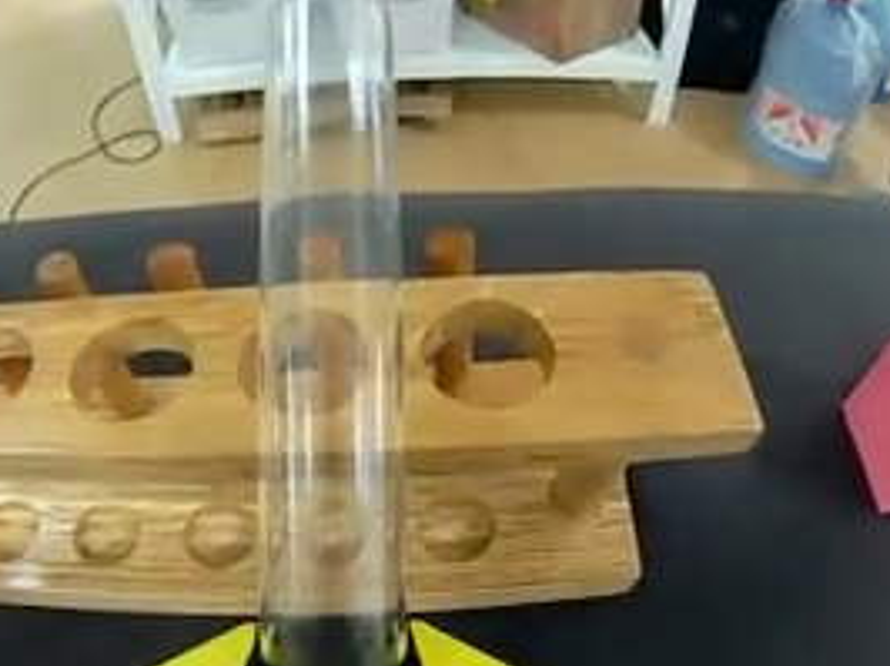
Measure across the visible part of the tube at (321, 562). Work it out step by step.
True size ~ 1.9 cm
Endpoints: (261, 563), (398, 561)
Size in the image = sqrt((398 - 261)**2 + (563 - 561)**2) = 137 px
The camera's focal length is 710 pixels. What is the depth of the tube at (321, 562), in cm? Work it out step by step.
Distance = focal length * true size / size in the image = 710 * 1.9 / 137 = 9.8 cm
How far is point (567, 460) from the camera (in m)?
0.106
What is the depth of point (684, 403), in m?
0.104
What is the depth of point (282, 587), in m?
0.092
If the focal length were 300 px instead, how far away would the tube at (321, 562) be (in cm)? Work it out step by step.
Distance = focal length * true size / size in the image = 300 * 1.9 / 137 = 4.2 cm
